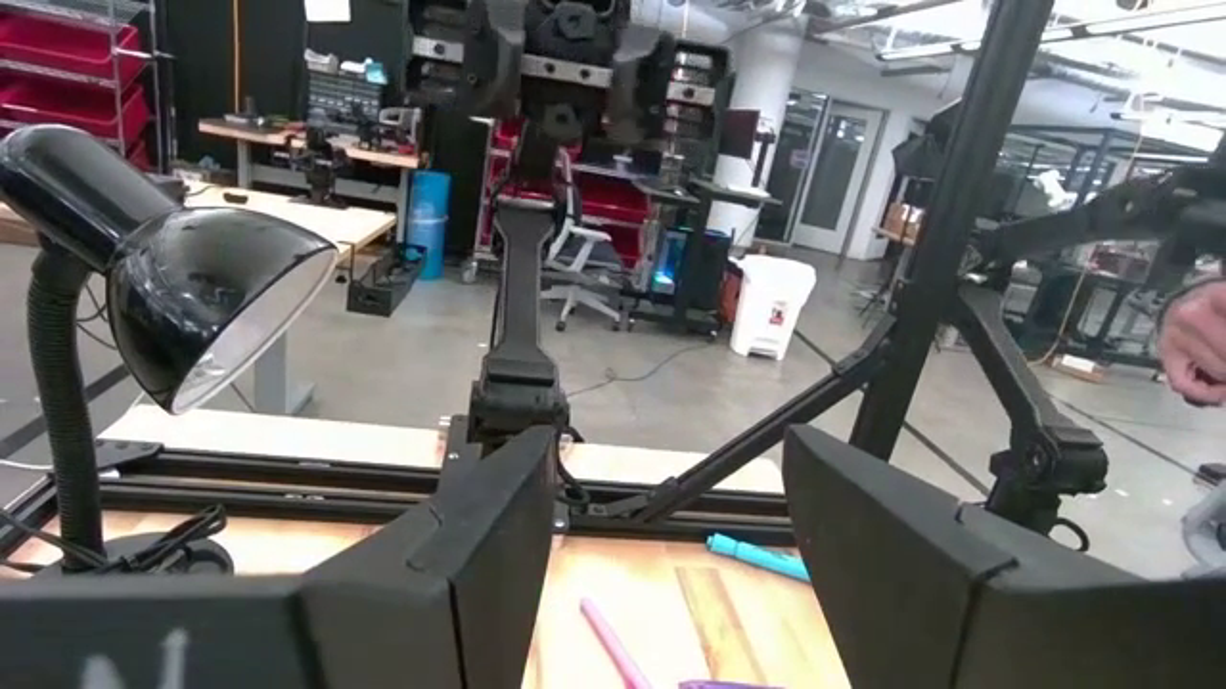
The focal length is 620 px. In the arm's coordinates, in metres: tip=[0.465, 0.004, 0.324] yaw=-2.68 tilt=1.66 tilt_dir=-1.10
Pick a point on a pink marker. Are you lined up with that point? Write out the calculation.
Pink marker: at (602, 624)
Going straight down, the gripper lands: below the image
Gap right in the image ~ 0.029 m
Gap up in the image ~ 0.327 m
Image right, in the arm's axes = (cos(yaw), sin(yaw)) = (cos(-2.68), sin(-2.68)) = (-0.895, -0.445)
Image up, in the arm's axes = (-sin(yaw), cos(yaw)) = (0.445, -0.895)
Move = gap right * image right + gap up * image up = 0.029 * (-0.895, -0.445) + 0.327 * (0.445, -0.895) = (0.120, -0.306) m
New position = tip + move = (0.465, 0.004) + (0.120, -0.306) = (0.585, -0.302) m
Length of the move = sqrt(0.120**2 + (-0.306)**2) = 0.329 m
Lined up (within 0.02 m)? 0.329 >= 0.02, so no
